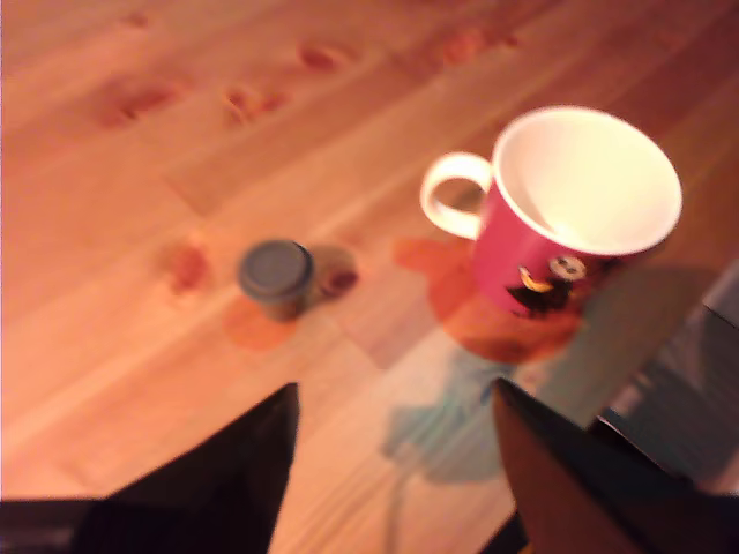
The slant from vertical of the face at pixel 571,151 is 7°.
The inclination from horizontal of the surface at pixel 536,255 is 86°.
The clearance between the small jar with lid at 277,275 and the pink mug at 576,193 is 6.4 centimetres.
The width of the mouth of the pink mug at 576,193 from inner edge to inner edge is 7.6 centimetres.
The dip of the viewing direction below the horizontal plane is 60°.
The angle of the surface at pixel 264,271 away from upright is 87°.
